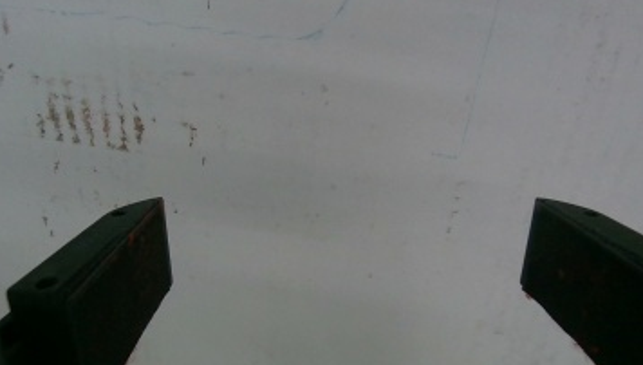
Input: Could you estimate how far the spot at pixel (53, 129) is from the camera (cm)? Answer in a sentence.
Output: The camera sees the spot at pixel (53, 129) at a depth of 24.2 centimetres.
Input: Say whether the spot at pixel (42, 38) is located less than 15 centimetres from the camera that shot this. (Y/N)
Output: N
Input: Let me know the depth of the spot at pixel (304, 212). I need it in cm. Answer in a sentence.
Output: By my estimate, the spot at pixel (304, 212) is 24.4 centimetres from the camera.
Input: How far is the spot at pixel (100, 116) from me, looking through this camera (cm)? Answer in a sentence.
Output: The z-distance from the camera to the spot at pixel (100, 116) is 23.6 centimetres.
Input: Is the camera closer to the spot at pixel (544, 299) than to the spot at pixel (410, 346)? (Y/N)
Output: Y
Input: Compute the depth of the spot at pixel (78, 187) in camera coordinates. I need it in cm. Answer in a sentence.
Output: The z-distance from the camera to the spot at pixel (78, 187) is 25.4 centimetres.
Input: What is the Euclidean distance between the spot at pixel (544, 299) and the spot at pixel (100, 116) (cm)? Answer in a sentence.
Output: The segment joining the spot at pixel (544, 299) and the spot at pixel (100, 116) has a length of 24.7 centimetres.
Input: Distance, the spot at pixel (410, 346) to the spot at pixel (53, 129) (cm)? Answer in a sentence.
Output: In the real scene, the spot at pixel (410, 346) and the spot at pixel (53, 129) are separated by 27.5 centimetres, point to point.
